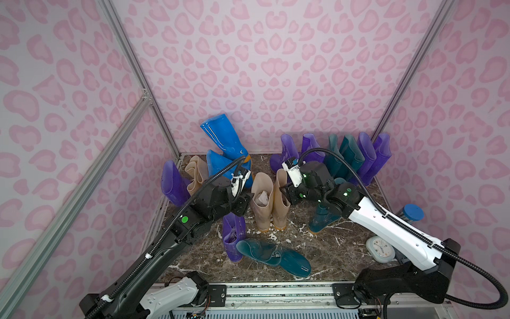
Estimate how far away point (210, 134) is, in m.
0.992
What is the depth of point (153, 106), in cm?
98.6
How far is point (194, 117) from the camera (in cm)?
107.7
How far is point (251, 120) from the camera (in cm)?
109.4
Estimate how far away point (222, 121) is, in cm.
92.5
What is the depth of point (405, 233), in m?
0.432
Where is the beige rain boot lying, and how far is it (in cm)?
(262, 193), 81.1 cm
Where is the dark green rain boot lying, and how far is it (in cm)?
(292, 262), 77.3 cm
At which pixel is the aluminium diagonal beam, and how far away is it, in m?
(137, 109), 0.866 m
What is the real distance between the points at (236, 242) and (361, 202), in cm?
38.7
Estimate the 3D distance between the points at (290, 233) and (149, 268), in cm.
62.5
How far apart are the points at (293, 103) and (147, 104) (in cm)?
69.9
